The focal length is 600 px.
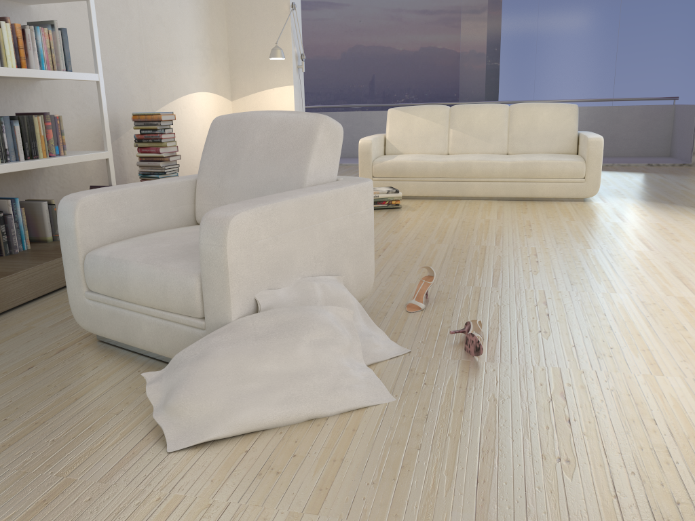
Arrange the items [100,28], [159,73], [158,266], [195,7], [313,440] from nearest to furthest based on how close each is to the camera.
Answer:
[313,440] → [158,266] → [100,28] → [159,73] → [195,7]

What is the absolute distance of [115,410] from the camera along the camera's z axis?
181 centimetres

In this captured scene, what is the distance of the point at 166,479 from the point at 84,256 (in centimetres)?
112

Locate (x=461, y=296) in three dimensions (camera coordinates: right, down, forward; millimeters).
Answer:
(528, 169, 2796)

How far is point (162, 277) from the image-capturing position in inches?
78.5

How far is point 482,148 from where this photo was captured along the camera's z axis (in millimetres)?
5920

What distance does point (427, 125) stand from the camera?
6056 mm

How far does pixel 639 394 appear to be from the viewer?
1.83m

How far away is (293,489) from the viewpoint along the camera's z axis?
142 cm

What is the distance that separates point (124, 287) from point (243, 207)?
578 millimetres

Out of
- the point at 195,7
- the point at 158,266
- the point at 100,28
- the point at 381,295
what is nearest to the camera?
the point at 158,266

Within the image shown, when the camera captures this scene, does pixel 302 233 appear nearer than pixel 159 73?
Yes

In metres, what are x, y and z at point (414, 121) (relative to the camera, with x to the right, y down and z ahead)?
(0.68, -1.40, 6.09)

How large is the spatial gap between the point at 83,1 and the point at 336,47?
9.44 m

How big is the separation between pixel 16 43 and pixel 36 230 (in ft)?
3.28

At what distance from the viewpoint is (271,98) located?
635 centimetres

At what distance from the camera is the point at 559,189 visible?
5328mm

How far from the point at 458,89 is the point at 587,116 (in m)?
6.95

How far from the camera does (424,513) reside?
132cm

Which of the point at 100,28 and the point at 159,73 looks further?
the point at 159,73

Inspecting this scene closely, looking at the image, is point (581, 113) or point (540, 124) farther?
point (581, 113)

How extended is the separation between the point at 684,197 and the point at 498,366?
4.30m

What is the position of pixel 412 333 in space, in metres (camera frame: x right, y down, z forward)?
(0.26, 0.29, 2.36)
